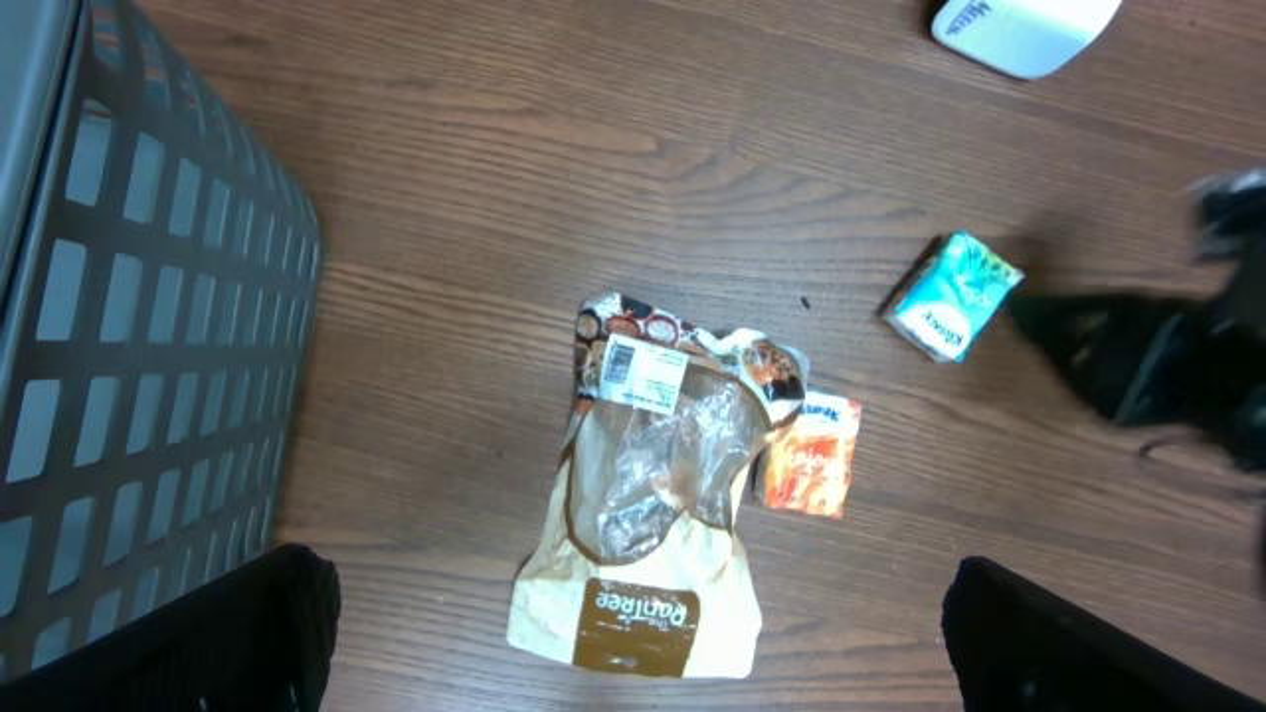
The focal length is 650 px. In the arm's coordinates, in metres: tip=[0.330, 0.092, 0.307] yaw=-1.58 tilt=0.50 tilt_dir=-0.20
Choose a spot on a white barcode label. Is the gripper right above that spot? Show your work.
White barcode label: pixel (643, 366)
Spot straight below the gripper: (583, 430)
Error right in the image ~ 0.035 m
Error up in the image ~ 0.038 m
Image right, in the arm's axes = (cos(yaw), sin(yaw)) = (cos(-1.58), sin(-1.58)) = (-0.009, -1.000)
Image up, in the arm's axes = (-sin(yaw), cos(yaw)) = (1.000, -0.009)
Move = error right * image right + error up * image up = 0.035 * (-0.009, -1.000) + 0.038 * (1.000, -0.009) = (0.038, -0.035) m
Target = tip + move = (0.330, 0.092) + (0.038, -0.035) = (0.368, 0.057) m
Length of the move = sqrt(0.038**2 + (-0.035)**2) = 0.052 m
Lined up (within 0.02 m)? 0.052 >= 0.02, so no
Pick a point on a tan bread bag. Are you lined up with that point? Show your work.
Tan bread bag: pixel (635, 600)
Spot straight below the gripper: (583, 430)
Error right in the image ~ 0.031 m
Error up in the image ~ -0.098 m
Image right, in the arm's axes = (cos(yaw), sin(yaw)) = (cos(-1.58), sin(-1.58)) = (-0.009, -1.000)
Image up, in the arm's axes = (-sin(yaw), cos(yaw)) = (1.000, -0.009)
Move = error right * image right + error up * image up = 0.031 * (-0.009, -1.000) + (-0.098) * (1.000, -0.009) = (-0.098, -0.030) m
Target = tip + move = (0.330, 0.092) + (-0.098, -0.030) = (0.232, 0.062) m
Length of the move = sqrt((-0.098)**2 + (-0.030)**2) = 0.102 m
Lined up (within 0.02 m)? 0.102 >= 0.02, so no
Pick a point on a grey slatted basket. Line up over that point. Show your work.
Grey slatted basket: pixel (161, 234)
Spot straight below the gripper: (583, 430)
Error right in the image ~ -0.142 m
Error up in the image ~ 0.076 m
Image right, in the arm's axes = (cos(yaw), sin(yaw)) = (cos(-1.58), sin(-1.58)) = (-0.009, -1.000)
Image up, in the arm's axes = (-sin(yaw), cos(yaw)) = (1.000, -0.009)
Move = error right * image right + error up * image up = -0.142 * (-0.009, -1.000) + 0.076 * (1.000, -0.009) = (0.077, 0.141) m
Target = tip + move = (0.330, 0.092) + (0.077, 0.141) = (0.407, 0.233) m
Length of the move = sqrt(0.077**2 + 0.141**2) = 0.161 m
Lined up already (within 0.02 m)? 0.161 >= 0.02, so no
